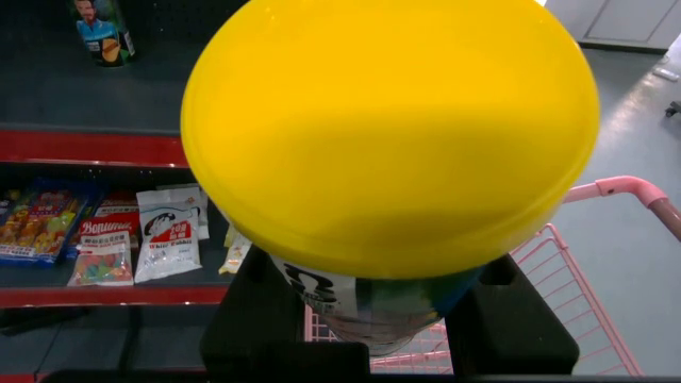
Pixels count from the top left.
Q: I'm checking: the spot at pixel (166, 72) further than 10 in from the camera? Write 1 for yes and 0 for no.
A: 1
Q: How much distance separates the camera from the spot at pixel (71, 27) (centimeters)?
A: ~60.8 cm
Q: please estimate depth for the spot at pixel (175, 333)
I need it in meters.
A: ~1.013 m
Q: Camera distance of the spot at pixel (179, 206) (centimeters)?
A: ~79.5 cm
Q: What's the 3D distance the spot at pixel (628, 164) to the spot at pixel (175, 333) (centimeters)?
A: ~235.4 cm
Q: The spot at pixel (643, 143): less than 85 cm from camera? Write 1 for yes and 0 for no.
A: 0
